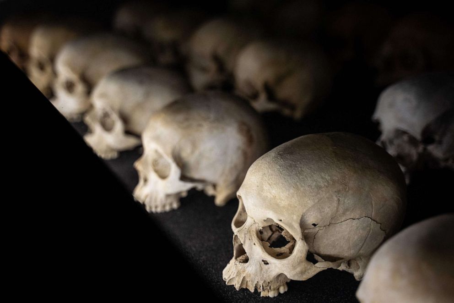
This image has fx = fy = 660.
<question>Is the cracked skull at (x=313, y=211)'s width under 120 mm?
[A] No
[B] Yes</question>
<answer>[A] No</answer>
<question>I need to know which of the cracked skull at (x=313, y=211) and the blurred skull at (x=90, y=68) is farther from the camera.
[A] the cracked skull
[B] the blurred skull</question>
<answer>[B] the blurred skull</answer>
